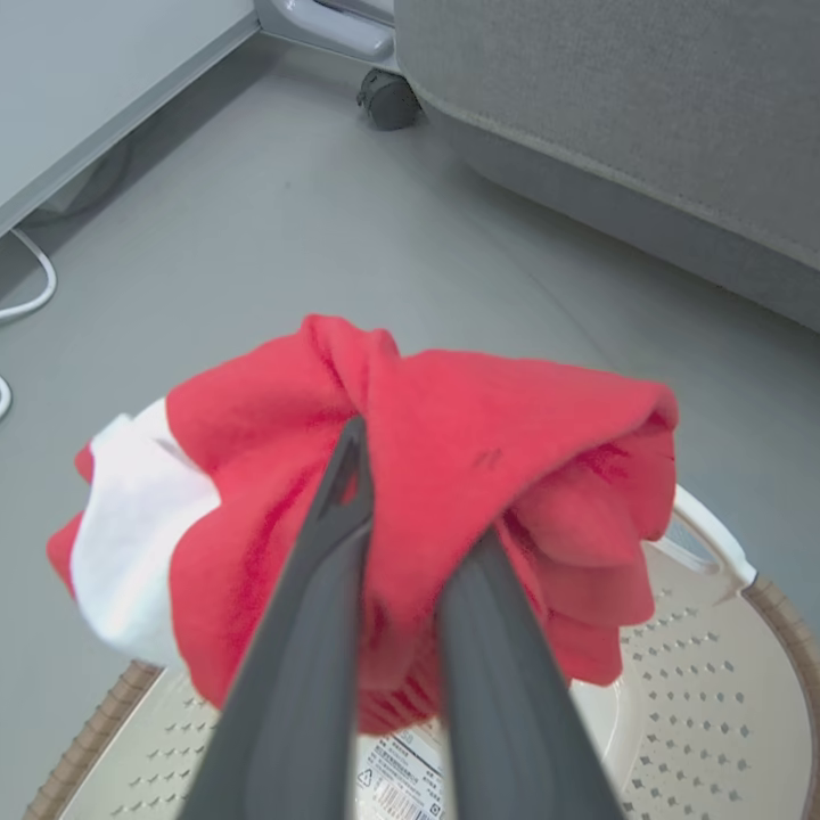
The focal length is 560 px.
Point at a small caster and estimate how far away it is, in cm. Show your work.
Position in the image: (387, 98)
Edges: (368, 73), (407, 126)
Apparent size = sqrt((407 - 368)**2 + (126 - 73)**2) = 66 px
Real size ~ 6.4 cm
Distance = focal length * real size / apparent size = 560 * 6.4 / 66 = 54.3 cm
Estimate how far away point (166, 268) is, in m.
0.511
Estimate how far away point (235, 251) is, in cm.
51.6
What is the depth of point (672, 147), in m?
0.324
